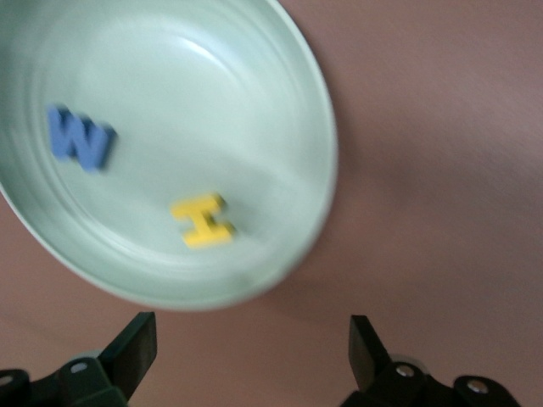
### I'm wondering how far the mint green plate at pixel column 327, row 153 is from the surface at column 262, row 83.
5.0 centimetres.

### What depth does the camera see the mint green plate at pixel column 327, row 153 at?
17.6 centimetres.

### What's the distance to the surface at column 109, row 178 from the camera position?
20.8 centimetres.

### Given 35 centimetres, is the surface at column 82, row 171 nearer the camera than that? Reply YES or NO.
YES.

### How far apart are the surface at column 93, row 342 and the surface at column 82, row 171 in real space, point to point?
15.9 centimetres.

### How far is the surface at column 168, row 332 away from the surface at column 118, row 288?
7.0 centimetres.

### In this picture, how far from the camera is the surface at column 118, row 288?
21.4 centimetres.

